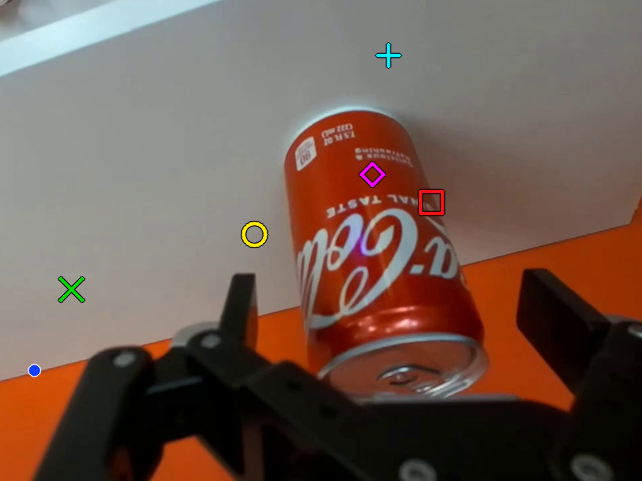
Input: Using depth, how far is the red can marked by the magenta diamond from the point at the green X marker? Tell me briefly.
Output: Straight line: 7.5in.
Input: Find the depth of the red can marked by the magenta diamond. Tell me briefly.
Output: I'd say 6.8in.
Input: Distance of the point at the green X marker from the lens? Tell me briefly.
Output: That's 10.4in.
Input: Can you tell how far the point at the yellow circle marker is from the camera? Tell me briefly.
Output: Around 9.9in.
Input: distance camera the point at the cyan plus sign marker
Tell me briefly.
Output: 7.2in from the camera.
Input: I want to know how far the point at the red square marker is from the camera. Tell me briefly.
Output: Around 7.0in.
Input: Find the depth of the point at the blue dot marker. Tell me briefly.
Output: Roughly 13.1in from the viewpoint.
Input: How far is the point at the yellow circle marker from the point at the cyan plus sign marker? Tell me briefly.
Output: Around 4.4in, point to point.
